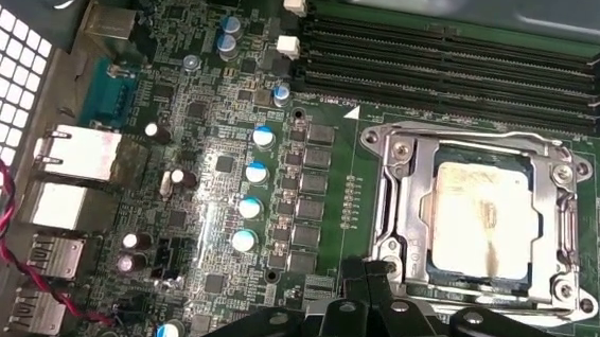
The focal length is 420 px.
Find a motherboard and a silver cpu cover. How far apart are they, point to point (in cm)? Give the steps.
Motherboard: at (258, 194), depth ≈ 17.0 cm
Silver cpu cover: at (474, 229), depth ≈ 16.5 cm
Difference in the image plane ≈ 8.7 cm
Depth difference = 17.0 - 16.5 = 0.5 cm
Distance = √(difference in the image plane² + depth difference²) = √(8.7² + 0.5²) = 8.7 cm
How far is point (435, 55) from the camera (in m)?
0.19
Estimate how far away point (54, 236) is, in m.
0.14
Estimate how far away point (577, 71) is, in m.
0.20
